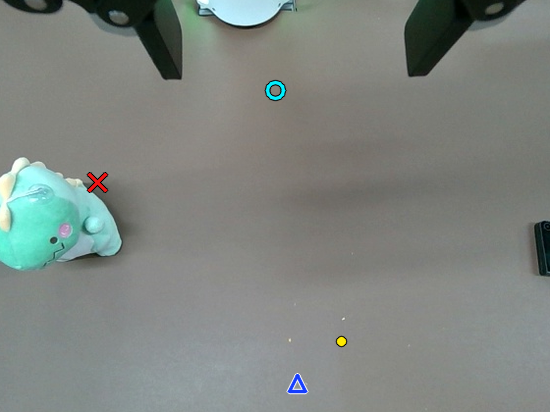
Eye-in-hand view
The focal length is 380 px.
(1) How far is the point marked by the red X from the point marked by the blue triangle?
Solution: 433 mm
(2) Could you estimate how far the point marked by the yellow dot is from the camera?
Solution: 536 mm
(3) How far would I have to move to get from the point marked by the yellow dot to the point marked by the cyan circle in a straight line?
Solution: 428 mm
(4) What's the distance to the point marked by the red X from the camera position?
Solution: 608 mm
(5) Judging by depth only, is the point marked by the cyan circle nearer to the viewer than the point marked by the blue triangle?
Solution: no
